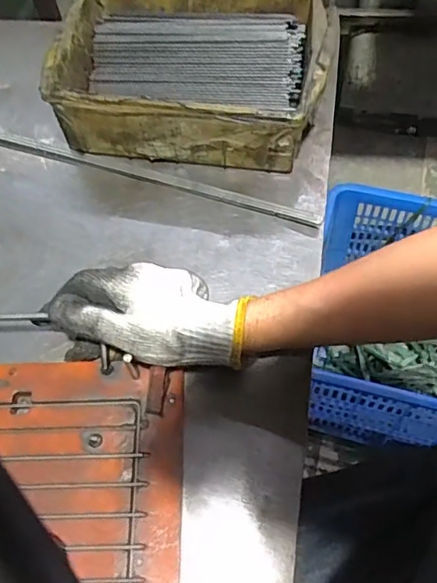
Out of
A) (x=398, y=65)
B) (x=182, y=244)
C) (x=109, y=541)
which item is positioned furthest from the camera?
(x=398, y=65)

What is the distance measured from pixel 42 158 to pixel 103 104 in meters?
0.10

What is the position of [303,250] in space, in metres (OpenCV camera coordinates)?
(0.076, -0.036, 0.472)

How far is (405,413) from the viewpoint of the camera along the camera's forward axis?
89.3cm

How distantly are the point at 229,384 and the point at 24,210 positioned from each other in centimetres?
26.0

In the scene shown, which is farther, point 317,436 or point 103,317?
point 317,436

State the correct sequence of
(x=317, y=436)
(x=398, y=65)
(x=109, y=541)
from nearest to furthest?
(x=109, y=541)
(x=317, y=436)
(x=398, y=65)

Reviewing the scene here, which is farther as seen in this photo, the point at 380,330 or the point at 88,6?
the point at 88,6

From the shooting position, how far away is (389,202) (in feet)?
3.27

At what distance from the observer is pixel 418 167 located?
138.9cm

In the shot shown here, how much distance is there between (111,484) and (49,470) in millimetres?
46

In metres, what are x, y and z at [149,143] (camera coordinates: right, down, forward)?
(-0.065, -0.140, 0.508)

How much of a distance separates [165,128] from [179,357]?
0.22m

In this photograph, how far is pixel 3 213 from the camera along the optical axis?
1.660 ft

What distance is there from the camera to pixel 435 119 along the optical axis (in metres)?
1.43

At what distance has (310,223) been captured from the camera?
0.48 meters

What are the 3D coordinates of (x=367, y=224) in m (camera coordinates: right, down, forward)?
(0.301, -0.135, 1.076)

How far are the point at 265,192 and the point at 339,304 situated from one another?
0.17m

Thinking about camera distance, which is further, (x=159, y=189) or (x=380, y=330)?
(x=159, y=189)

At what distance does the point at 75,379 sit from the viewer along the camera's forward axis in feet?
1.34

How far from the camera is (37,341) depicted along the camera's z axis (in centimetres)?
43.8

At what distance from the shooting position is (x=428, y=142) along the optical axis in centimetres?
140.8

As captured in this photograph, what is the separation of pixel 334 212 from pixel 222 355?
0.74m
